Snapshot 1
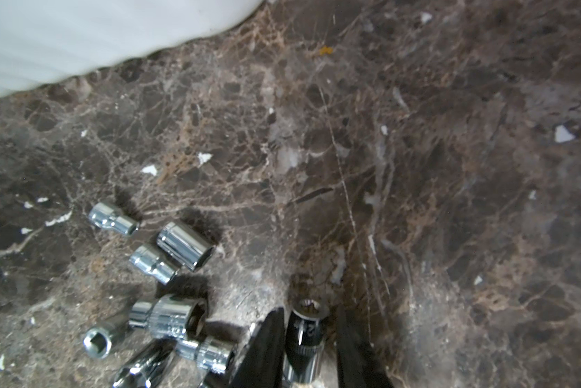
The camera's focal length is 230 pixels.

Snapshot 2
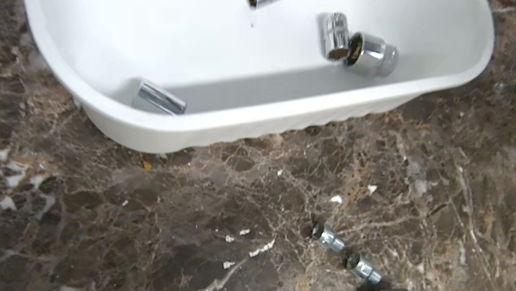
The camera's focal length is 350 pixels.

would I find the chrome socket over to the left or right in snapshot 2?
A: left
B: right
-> B
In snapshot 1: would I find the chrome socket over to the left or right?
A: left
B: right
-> A
